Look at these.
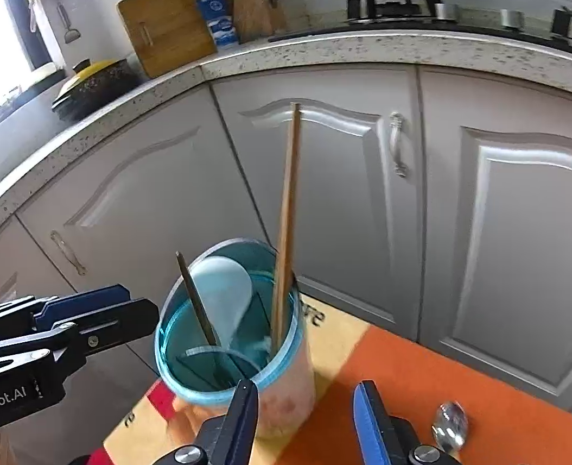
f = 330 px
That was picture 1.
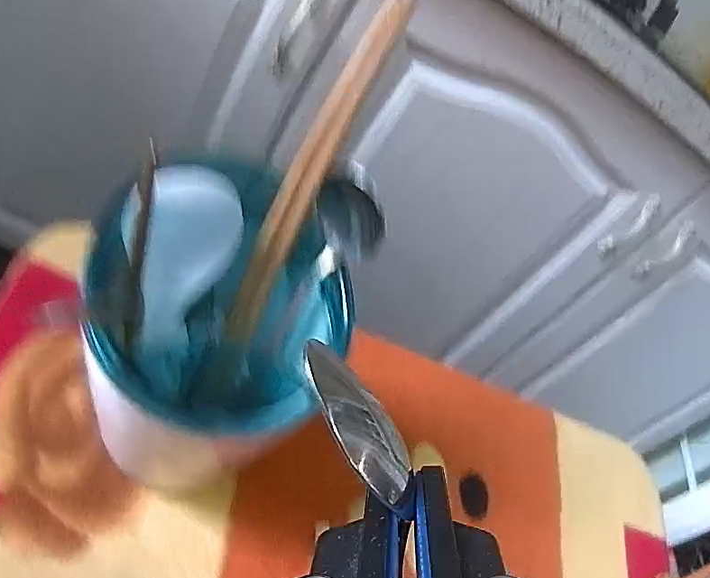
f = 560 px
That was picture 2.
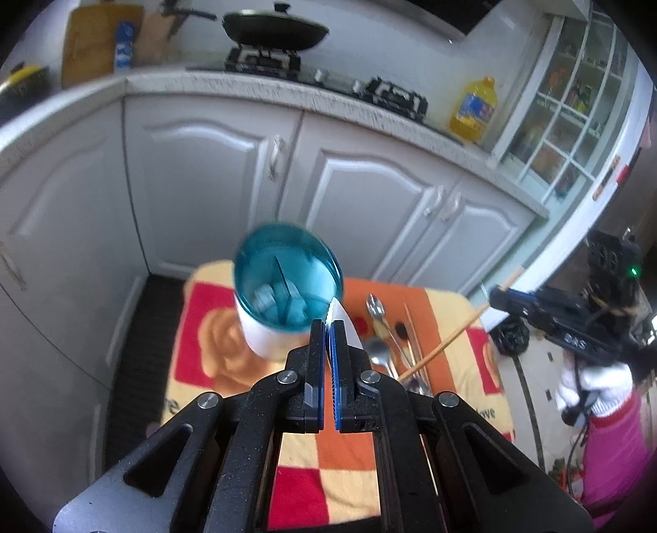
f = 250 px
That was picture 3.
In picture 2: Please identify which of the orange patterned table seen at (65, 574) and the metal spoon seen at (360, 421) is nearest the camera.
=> metal spoon
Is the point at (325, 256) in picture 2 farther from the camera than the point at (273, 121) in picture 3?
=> Nope
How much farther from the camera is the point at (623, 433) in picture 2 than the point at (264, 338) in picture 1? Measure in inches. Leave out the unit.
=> 27.3
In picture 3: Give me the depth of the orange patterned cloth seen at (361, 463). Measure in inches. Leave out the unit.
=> 9.9
